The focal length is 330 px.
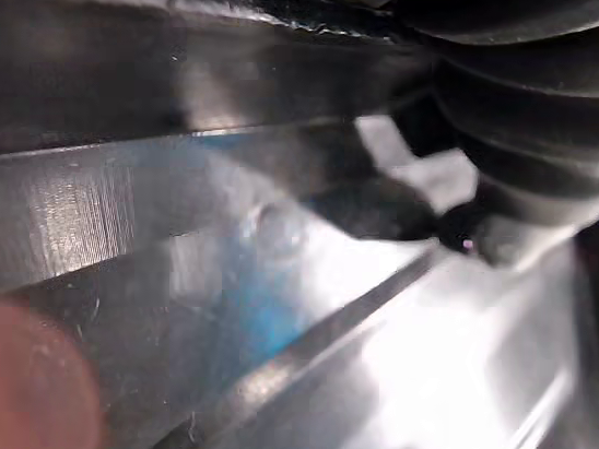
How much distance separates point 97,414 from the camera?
66 millimetres

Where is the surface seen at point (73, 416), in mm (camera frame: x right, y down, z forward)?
(-42, 36, 64)

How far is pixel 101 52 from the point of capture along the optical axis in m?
0.047

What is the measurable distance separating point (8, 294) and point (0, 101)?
32mm

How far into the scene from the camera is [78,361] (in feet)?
0.212

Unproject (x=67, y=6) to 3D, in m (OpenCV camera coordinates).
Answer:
(-0.026, -0.024, 0.039)

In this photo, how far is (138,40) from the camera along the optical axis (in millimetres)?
47

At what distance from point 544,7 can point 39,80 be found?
6.5 cm

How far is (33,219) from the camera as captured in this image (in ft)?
0.204

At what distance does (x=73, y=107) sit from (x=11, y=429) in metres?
0.056

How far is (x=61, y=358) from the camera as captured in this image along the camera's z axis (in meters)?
0.063

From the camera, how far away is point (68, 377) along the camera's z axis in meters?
0.064

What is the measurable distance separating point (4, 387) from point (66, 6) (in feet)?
0.200

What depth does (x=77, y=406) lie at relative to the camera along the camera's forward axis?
6.4cm

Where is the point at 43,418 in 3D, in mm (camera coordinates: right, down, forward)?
(-46, 35, 62)

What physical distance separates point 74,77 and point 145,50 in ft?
0.036

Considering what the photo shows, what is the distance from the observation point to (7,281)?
6.0 cm
